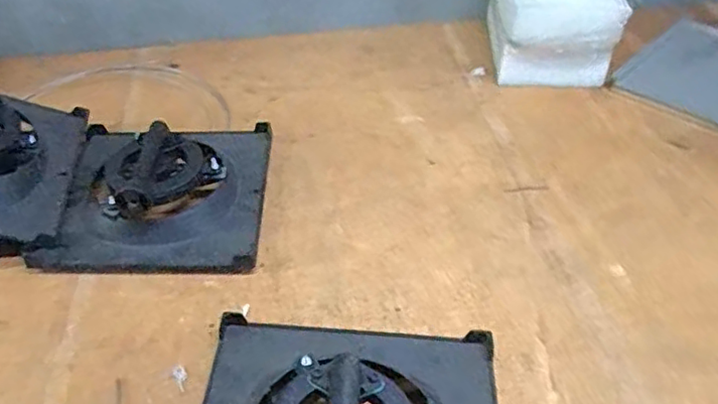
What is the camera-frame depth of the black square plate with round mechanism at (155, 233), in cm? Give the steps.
Opposite edges: (22, 252), (258, 252)
True size parallel to the image plane ≈ 34.1 cm
Size in the image = 258 - 22 = 236 px
Focal length ≈ 630 px
Distance from the camera = focal length · true size / size in the image = 630 · 34.1 / 236 = 91.0 cm
